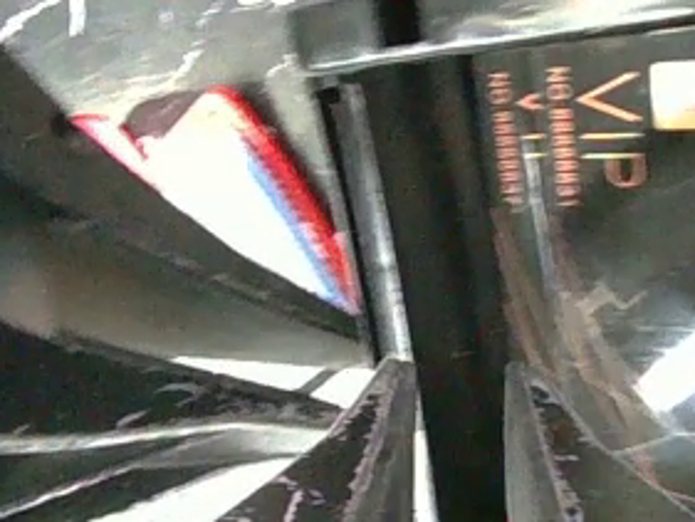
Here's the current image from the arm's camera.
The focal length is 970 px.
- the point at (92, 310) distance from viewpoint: 18.7 centimeters.
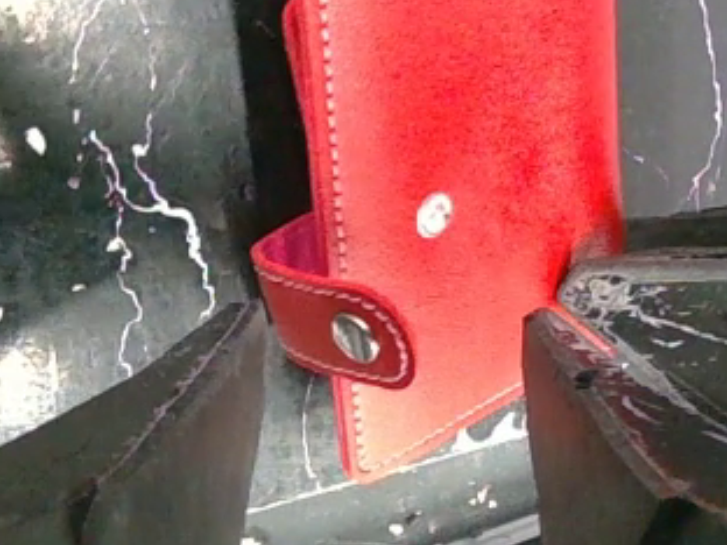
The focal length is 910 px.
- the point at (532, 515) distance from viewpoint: 27.2 centimeters.
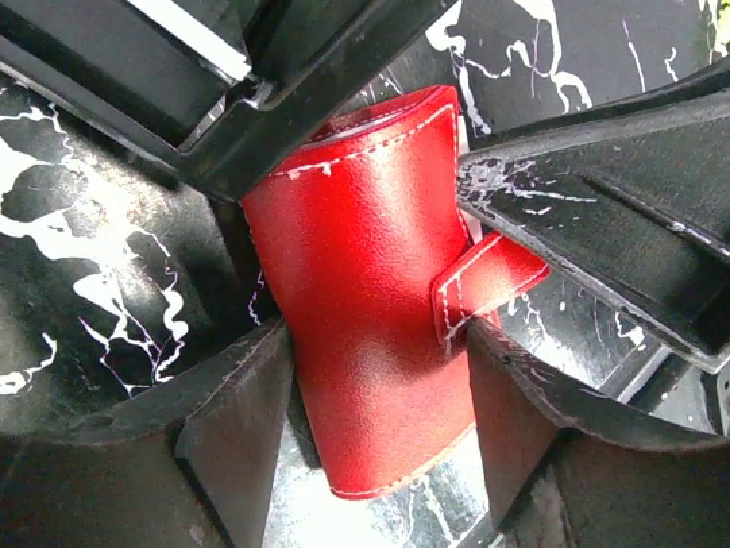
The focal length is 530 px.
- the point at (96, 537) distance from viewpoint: 5.7 centimeters.
